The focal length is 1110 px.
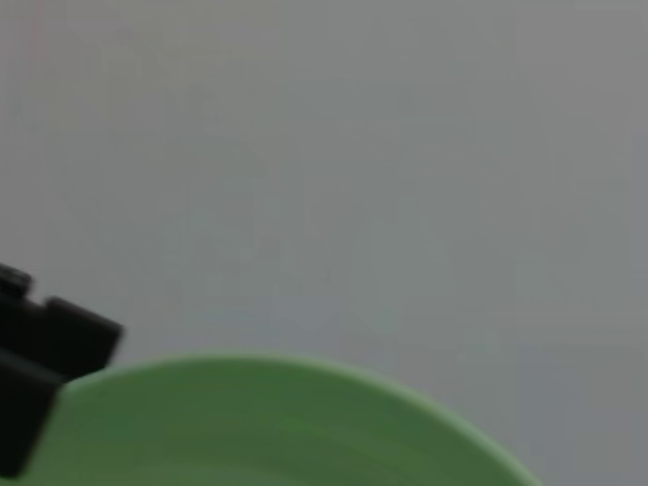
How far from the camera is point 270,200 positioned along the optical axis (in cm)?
53.8

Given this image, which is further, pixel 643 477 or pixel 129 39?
pixel 129 39

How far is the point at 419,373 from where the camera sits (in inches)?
18.96

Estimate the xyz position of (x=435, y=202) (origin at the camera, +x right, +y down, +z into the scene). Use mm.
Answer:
(51, -18, 502)

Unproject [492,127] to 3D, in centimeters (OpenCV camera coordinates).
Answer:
(7.6, -5.2, 50.0)

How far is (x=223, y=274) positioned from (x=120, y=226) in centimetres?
6.8

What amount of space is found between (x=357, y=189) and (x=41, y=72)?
21.2cm

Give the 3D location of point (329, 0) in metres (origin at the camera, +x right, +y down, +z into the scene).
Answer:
(0.003, -0.120, 0.557)

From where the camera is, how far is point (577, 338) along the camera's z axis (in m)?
0.460

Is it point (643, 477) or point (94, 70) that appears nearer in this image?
point (643, 477)

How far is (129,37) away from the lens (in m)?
0.610

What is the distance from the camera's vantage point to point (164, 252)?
1.815 feet

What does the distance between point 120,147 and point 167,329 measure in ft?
0.352

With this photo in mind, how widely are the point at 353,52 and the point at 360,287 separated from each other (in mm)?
119

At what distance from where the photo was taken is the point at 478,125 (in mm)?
503

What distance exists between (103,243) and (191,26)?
12.3 centimetres

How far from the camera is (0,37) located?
2.131 feet

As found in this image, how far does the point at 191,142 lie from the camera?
22.37 inches

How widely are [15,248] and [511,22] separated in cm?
27.9

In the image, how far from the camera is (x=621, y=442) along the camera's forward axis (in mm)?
442
